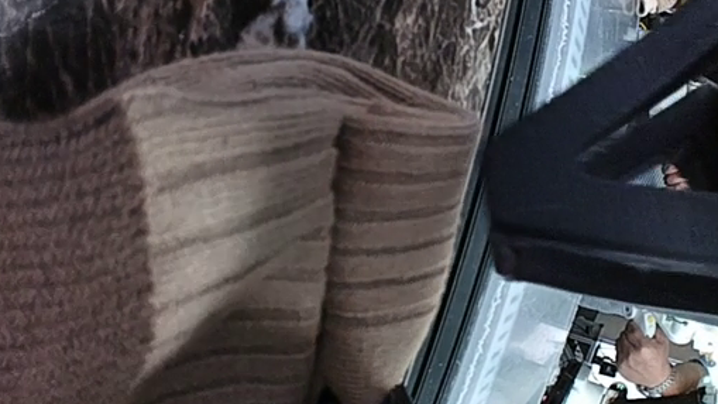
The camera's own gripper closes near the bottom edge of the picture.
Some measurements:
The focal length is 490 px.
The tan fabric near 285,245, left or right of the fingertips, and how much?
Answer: 0.012 metres to the left.
